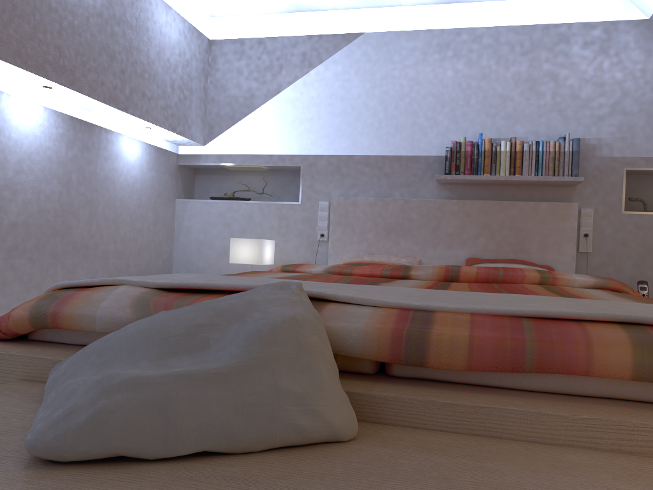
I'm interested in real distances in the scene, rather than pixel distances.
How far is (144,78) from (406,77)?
1791 mm

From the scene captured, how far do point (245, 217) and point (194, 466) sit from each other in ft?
11.8

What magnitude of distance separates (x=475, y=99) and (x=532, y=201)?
816mm

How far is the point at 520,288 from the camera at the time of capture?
87.8 inches

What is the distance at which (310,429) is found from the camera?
2.82 feet

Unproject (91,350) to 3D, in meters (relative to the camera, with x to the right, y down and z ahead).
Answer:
(-0.40, 0.18, 0.97)

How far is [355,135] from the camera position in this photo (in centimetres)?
413

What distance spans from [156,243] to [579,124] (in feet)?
10.1

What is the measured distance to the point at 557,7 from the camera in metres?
3.81

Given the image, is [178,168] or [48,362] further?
[178,168]

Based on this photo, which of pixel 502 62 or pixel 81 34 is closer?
pixel 81 34

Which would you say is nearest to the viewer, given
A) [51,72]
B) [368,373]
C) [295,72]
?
[368,373]

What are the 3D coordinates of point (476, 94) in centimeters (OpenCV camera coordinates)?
(104, -105, 392)

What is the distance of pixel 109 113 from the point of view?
11.2 ft

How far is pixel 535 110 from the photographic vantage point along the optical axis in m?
3.83

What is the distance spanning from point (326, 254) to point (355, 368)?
3.01 m

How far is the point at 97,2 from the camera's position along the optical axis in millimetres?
3100

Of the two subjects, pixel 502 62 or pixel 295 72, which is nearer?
pixel 502 62

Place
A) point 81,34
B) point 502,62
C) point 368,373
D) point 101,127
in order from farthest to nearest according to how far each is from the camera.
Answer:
point 502,62 > point 101,127 > point 81,34 > point 368,373

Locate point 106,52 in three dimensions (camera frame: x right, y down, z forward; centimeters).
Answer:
(-124, -108, 319)

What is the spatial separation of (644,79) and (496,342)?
339cm

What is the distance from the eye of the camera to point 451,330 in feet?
3.62

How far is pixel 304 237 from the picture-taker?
420 cm
